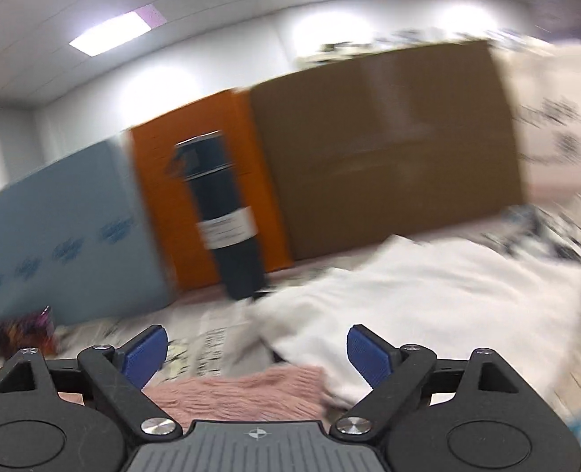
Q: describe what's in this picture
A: A gripper with blue pads faces a patterned surface holding a white cloth, a pinkish-brown cloth and a dark blue cylindrical container, with blue-grey, orange and brown panels behind.
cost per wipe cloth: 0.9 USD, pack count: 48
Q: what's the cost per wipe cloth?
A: 0.9 USD
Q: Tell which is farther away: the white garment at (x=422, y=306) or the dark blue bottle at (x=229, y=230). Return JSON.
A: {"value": "dark blue bottle"}
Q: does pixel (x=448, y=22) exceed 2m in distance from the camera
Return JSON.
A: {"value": true}
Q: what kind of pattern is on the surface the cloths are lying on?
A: dark blotchy marks on a pale background
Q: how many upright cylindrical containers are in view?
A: one
